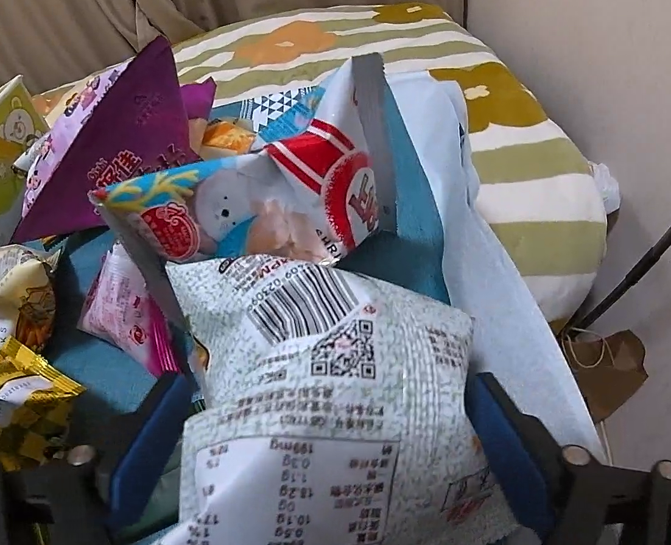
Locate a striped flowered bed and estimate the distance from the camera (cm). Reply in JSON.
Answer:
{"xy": [508, 165], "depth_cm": 48.6}

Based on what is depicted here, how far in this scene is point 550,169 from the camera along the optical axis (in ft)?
1.53

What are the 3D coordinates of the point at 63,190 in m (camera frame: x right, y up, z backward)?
(-0.141, 0.043, -0.154)

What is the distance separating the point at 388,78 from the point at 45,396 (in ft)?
1.20

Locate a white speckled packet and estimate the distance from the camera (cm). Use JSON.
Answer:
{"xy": [325, 409], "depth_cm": 7.3}

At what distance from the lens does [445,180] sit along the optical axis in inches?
9.10

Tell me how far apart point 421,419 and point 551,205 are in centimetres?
47.4

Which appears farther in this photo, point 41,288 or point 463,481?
point 41,288

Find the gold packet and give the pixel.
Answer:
(14, 409)

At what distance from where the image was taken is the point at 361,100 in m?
0.13

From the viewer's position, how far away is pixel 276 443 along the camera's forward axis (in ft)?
0.22

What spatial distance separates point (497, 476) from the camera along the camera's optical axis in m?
0.08

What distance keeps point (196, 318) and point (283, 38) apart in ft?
3.33

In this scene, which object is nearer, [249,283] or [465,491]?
[465,491]

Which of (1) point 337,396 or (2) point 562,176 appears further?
(2) point 562,176

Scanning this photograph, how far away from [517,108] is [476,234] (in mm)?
548

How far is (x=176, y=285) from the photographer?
11.6cm

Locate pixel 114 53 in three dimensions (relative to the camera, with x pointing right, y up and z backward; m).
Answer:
(-0.855, 0.858, -1.090)

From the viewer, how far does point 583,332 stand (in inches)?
21.78

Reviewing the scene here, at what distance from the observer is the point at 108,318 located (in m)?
0.17
